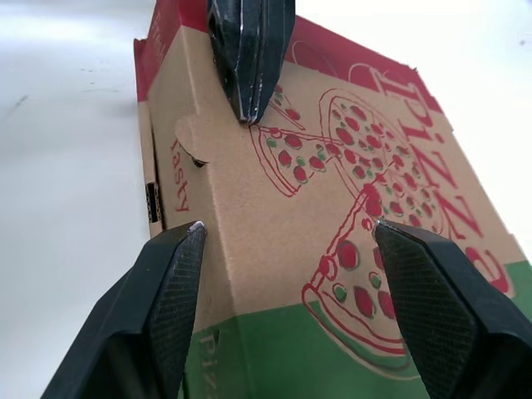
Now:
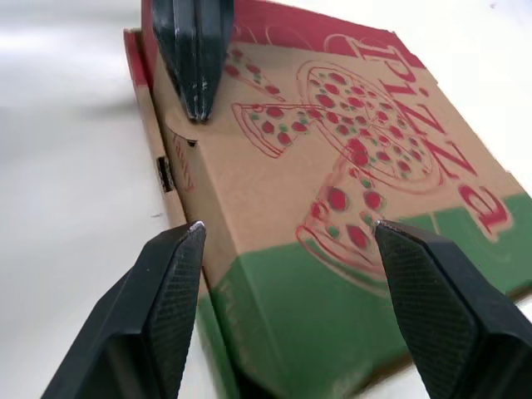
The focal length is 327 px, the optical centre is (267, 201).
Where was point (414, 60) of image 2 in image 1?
[432, 102]
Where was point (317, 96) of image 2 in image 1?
[337, 130]
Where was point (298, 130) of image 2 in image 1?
[314, 167]
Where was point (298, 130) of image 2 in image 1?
[314, 166]
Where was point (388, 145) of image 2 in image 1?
[402, 196]
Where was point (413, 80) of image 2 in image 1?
[430, 124]
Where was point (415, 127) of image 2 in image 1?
[428, 177]
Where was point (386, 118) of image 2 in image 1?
[402, 164]
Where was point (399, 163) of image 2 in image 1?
[411, 217]
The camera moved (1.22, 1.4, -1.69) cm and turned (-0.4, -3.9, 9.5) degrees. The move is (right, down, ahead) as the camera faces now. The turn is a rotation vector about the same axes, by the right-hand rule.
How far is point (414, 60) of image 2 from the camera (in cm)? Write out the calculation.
Match in image 1: (432, 102)
Lens distortion: small
Without the rotation = (432, 102) rotated by (0.4, 3.9, -9.5) degrees = (441, 67)
Disparity in x = 441 - 414 = 27 px
Pixels from centre = 441 - 267 = 174 px
Depth = (focal length * move right - pixels from centre * move ahead) / disparity = (327 * 1.22 - 174 * (-1.69)) / 27 = (398.94 - (-294.06)) / 27 = 693 / 27 = 25.7 cm
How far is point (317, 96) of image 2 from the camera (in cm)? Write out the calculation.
Match in image 1: (337, 130)
Lens distortion: small
Without the rotation = (337, 130) rotated by (0.4, 3.9, -9.5) degrees = (347, 114)
Disparity in x = 347 - 317 = 30 px
Pixels from centre = 347 - 267 = 80 px
Depth = (focal length * move right - pixels from centre * move ahead) / disparity = (327 * 1.22 - 80 * (-1.69)) / 30 = (398.94 - (-135.2)) / 30 = 534.14 / 30 = 17.8 cm
